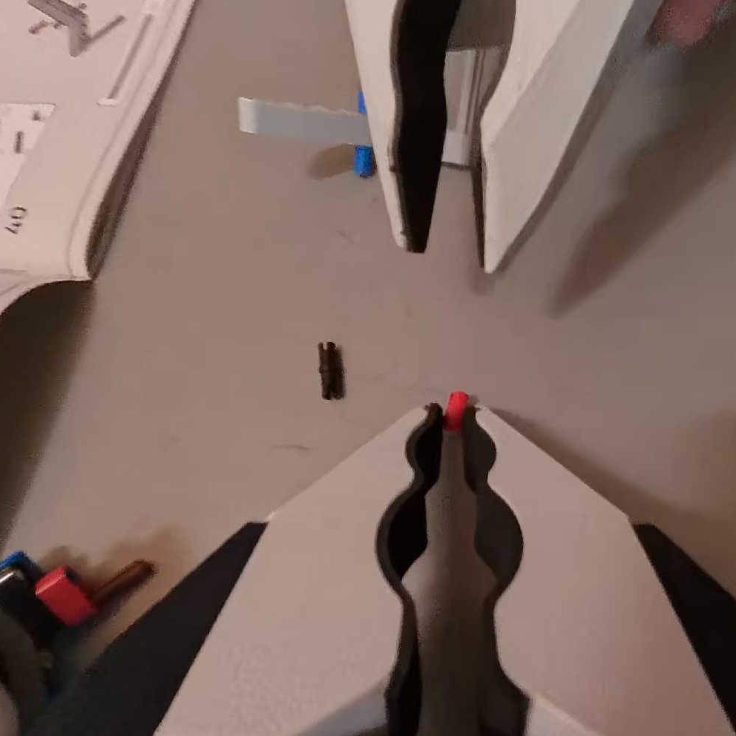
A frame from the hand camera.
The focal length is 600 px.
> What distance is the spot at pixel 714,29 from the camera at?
About 7.1 inches.
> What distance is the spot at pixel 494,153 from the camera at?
About 4.4 inches.
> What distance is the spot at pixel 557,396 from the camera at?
About 5.9 inches.
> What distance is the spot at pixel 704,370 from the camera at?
About 5.5 inches.
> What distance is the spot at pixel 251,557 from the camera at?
About 3.5 inches.
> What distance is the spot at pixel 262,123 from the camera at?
About 7.2 inches.
